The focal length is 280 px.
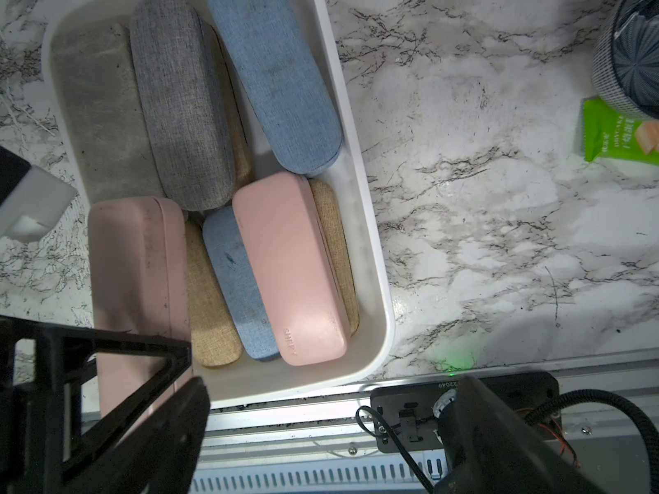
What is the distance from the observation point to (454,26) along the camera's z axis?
26.6cm

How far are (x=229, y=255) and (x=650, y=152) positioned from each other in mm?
412

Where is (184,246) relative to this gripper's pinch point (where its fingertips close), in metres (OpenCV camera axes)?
(-0.103, -0.049, 0.098)

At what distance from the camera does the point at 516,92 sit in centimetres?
26.9

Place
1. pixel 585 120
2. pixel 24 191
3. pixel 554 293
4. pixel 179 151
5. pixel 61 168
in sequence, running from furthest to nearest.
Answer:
1. pixel 61 168
2. pixel 554 293
3. pixel 585 120
4. pixel 179 151
5. pixel 24 191

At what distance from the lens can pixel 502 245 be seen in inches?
11.44

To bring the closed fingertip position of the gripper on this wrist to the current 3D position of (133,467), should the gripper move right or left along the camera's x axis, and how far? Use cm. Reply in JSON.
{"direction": "left", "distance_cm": 4.8}

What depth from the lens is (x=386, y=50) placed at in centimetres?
27.6

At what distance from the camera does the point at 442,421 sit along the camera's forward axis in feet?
0.997

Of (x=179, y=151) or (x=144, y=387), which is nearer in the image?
(x=144, y=387)

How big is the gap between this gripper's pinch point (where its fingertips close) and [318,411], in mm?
279

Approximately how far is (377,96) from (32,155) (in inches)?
16.06

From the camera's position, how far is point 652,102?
23.7 centimetres

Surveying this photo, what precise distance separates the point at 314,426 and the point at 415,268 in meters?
0.219

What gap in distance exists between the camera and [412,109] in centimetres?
28.1

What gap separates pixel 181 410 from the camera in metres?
0.085

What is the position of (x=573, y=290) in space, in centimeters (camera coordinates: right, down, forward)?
(25.9, 4.2, 28.9)

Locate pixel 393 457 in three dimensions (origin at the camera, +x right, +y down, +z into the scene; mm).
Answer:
(76, 231, 329)

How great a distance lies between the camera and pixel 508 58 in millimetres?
266

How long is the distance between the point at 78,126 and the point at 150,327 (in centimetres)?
19.3

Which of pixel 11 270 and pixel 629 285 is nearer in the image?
pixel 629 285

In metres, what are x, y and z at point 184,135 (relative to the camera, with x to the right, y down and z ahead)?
(-0.120, -0.086, 0.230)

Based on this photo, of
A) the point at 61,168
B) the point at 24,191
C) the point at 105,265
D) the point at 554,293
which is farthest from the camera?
the point at 61,168

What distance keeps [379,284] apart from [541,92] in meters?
0.241

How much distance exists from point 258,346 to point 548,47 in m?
0.401

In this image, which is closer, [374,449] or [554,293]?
[554,293]

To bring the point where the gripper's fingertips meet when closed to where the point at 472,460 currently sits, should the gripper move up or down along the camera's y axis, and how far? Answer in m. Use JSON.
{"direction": "down", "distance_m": 0.019}
